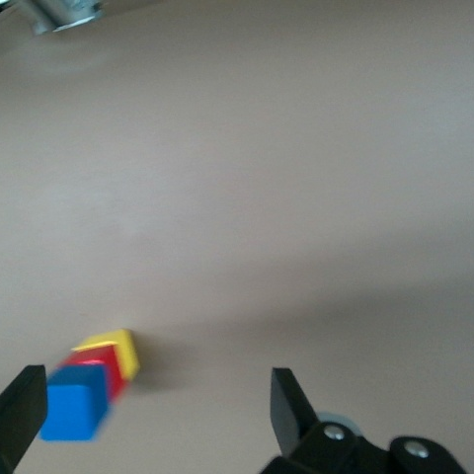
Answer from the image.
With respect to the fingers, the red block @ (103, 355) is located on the left.
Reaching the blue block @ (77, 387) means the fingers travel 8.2 cm to the left, 8.5 cm down and 15.1 cm forward.
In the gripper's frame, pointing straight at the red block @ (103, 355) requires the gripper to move down.
